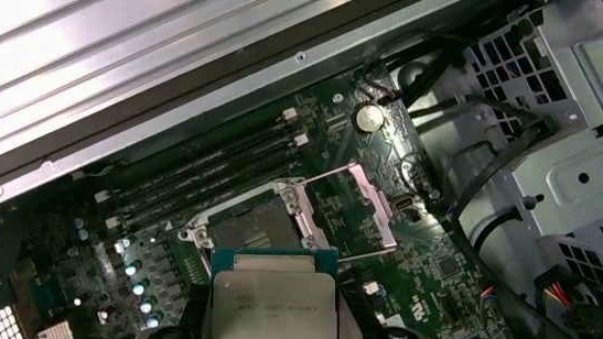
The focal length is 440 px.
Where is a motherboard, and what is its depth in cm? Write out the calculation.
Pixel: (324, 167)
Edges: (13, 203), (437, 210)
Size in pixels = sqrt((437 - 13)^2 + (210 - 203)^2) = 424 px
Actual size ≈ 29.1 cm
Depth = focal length * actual size / size in pixels = 440 * 29.1 / 424 = 30.2 cm
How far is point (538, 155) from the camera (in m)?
0.24
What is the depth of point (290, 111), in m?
0.31
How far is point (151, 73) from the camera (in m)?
0.35
